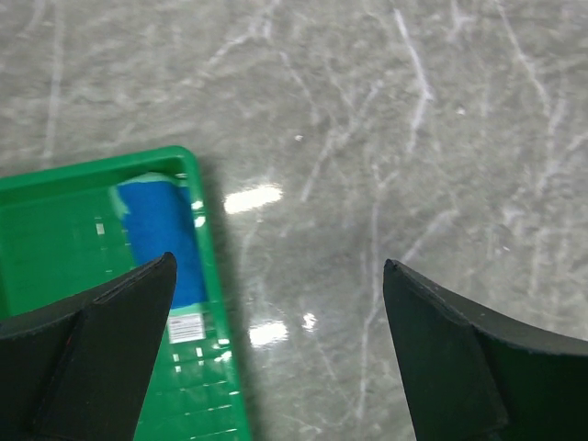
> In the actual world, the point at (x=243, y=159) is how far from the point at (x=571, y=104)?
364 mm.
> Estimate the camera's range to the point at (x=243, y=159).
382 mm.
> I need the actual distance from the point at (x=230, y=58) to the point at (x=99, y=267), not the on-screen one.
261 mm.
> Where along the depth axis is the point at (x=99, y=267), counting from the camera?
377 mm.
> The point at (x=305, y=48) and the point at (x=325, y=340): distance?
314 mm.
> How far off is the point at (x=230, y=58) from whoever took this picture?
379 mm.
